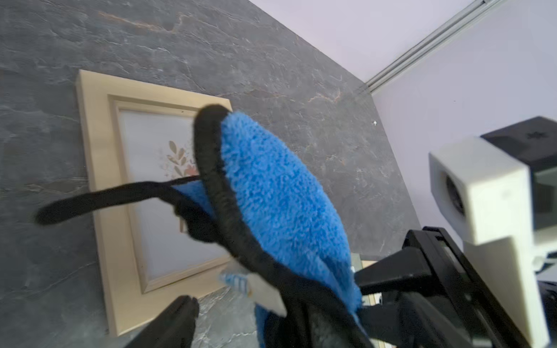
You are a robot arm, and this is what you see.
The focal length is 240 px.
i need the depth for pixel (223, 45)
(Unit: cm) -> approx. 36.9 cm
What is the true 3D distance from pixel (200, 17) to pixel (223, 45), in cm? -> approx. 4.7 cm
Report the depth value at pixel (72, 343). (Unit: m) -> approx. 0.162 m
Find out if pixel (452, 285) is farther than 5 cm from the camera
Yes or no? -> yes
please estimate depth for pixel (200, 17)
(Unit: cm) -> approx. 35.8 cm
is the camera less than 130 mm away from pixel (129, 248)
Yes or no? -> no
